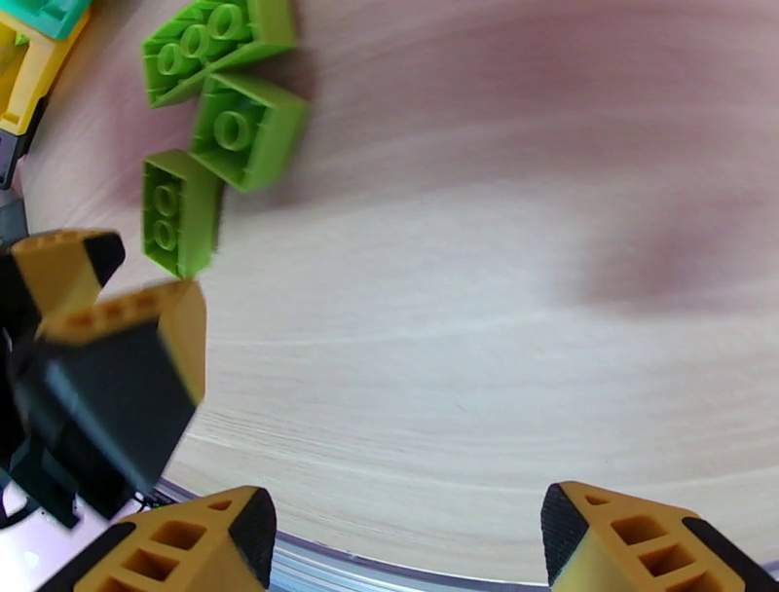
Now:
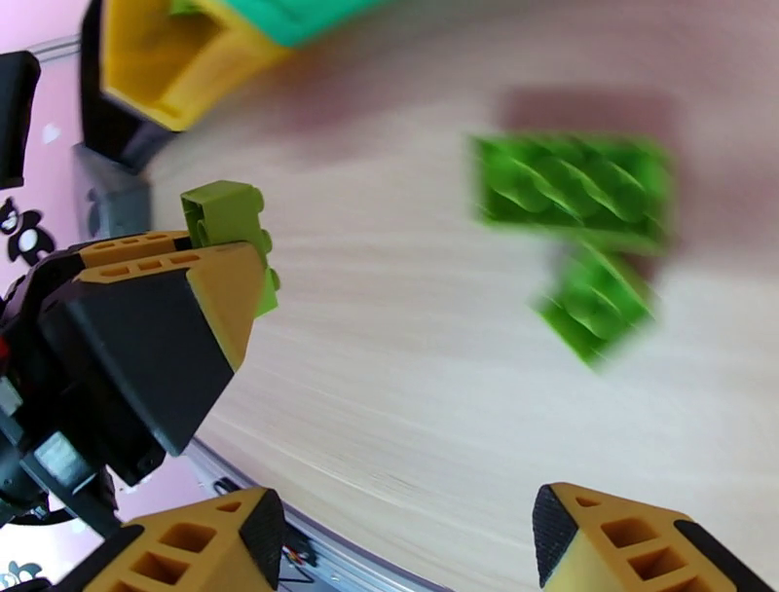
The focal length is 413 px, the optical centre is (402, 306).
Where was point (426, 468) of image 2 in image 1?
[230, 390]
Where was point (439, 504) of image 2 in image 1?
[259, 432]
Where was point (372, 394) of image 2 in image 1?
hidden
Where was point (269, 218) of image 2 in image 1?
[82, 186]
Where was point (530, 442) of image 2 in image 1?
[281, 322]
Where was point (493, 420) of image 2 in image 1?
[245, 307]
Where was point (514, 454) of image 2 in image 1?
[277, 342]
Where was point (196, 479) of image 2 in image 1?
hidden
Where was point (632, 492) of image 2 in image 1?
[409, 360]
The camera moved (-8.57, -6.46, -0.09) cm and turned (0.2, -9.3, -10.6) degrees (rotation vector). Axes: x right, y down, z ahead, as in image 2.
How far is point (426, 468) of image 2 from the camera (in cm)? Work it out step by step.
Match in image 1: (230, 390)
Lens distortion: too large to triangulate
Depth ≈ 23.5 cm
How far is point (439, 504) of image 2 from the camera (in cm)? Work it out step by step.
Match in image 1: (259, 432)
Lens distortion: too large to triangulate
Depth ≈ 24.2 cm
